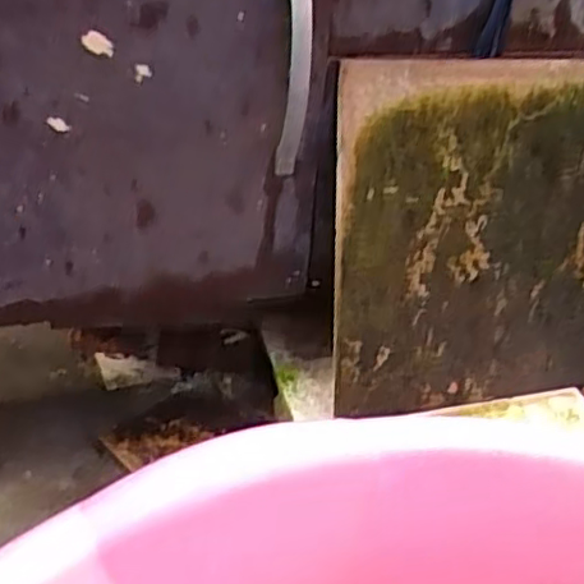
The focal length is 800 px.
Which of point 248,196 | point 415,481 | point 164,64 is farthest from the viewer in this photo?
point 248,196

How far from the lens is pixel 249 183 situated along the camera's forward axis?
606 millimetres

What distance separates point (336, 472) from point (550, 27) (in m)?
0.436

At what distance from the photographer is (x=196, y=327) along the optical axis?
78.4cm

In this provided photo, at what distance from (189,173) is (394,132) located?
0.161 metres

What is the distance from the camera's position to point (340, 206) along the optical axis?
0.617 meters

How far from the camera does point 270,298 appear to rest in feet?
2.218

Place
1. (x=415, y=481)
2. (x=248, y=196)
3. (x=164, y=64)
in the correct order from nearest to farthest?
(x=415, y=481), (x=164, y=64), (x=248, y=196)

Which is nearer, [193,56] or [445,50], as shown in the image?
[193,56]

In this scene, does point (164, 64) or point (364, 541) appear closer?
point (364, 541)

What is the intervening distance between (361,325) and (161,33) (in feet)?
0.899

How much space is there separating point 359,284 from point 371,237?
0.039 meters

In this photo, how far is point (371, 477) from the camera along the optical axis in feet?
1.354

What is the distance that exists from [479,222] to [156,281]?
272 mm

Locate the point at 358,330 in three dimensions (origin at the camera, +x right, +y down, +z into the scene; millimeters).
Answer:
(54, 31, 654)

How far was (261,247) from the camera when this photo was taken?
644mm

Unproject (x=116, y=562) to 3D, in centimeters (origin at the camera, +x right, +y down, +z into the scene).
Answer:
(-7.7, 12.0, 36.2)

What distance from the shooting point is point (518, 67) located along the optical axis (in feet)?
2.137

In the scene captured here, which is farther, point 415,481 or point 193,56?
point 193,56

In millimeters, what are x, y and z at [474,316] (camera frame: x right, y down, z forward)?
(161, 21, 701)

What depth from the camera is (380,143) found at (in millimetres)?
612

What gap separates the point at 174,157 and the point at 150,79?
0.198 feet

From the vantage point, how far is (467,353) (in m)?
0.706
